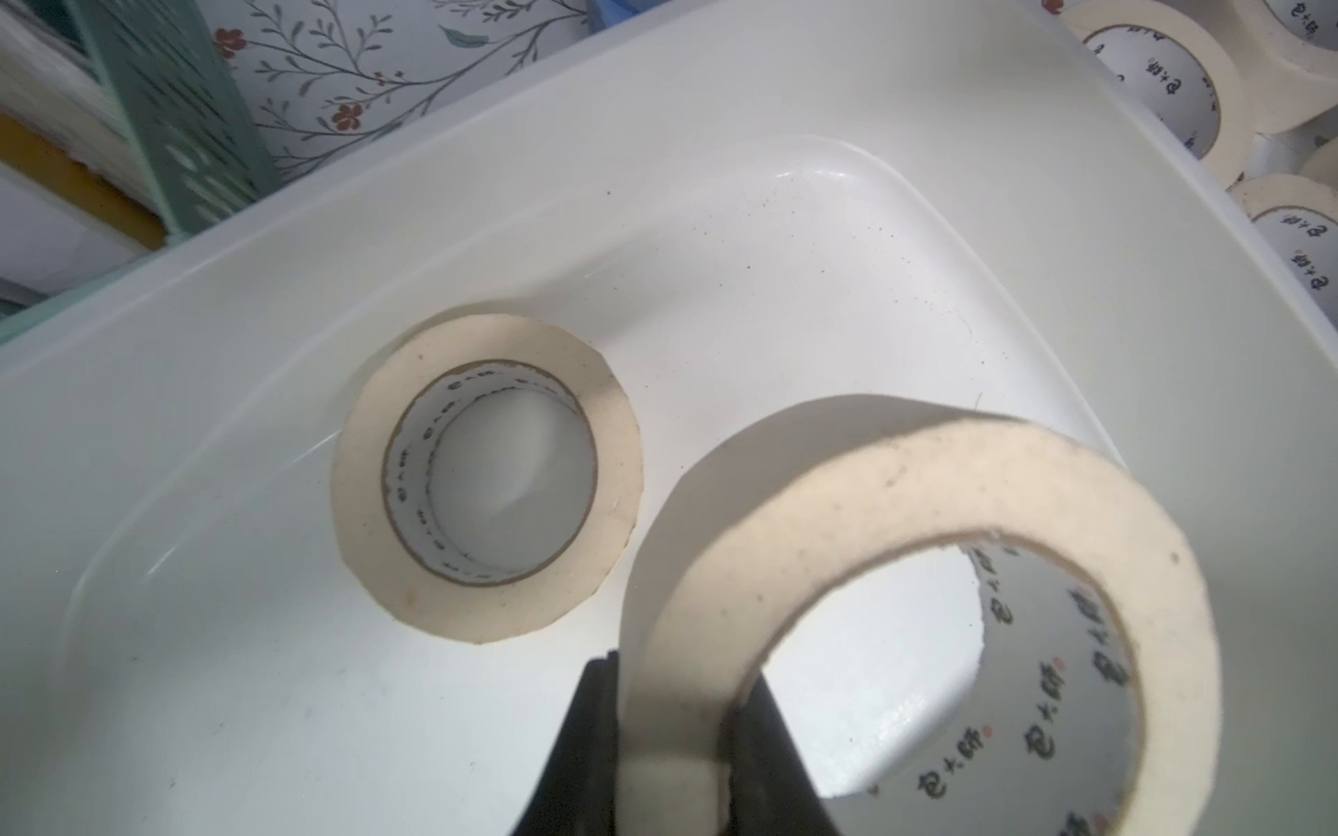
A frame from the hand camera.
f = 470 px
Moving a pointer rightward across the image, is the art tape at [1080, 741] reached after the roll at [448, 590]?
yes

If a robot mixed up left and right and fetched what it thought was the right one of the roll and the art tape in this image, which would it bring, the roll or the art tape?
the roll

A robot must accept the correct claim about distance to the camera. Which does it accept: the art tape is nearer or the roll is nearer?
the art tape is nearer

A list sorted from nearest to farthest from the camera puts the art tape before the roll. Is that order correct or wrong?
correct

